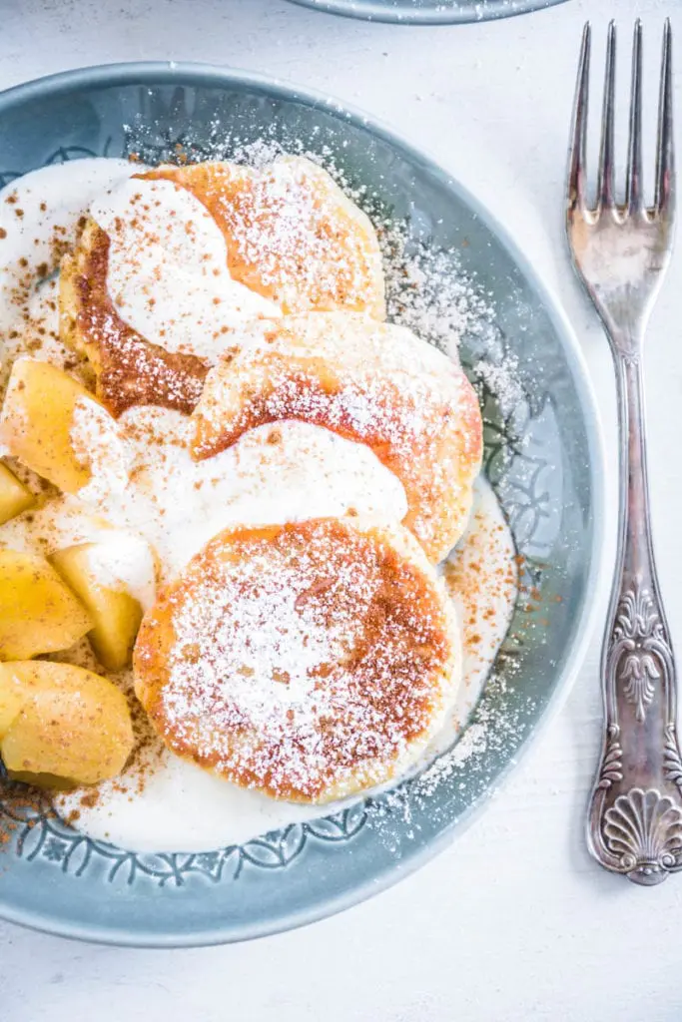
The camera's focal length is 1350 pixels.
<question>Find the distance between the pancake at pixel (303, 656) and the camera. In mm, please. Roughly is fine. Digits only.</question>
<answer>299</answer>
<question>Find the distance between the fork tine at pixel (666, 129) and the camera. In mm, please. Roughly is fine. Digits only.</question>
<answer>326</answer>
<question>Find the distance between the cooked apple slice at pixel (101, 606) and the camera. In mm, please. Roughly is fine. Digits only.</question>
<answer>300</answer>
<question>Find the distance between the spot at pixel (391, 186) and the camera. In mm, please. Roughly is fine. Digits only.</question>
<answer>316</answer>
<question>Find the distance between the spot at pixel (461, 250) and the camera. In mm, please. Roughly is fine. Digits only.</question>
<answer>316</answer>
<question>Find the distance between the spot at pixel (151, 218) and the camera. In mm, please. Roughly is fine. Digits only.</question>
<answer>306</answer>
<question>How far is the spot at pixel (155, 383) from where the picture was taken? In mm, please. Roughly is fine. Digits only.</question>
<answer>305</answer>
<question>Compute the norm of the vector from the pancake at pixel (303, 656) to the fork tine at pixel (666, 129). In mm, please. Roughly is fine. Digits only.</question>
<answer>154</answer>
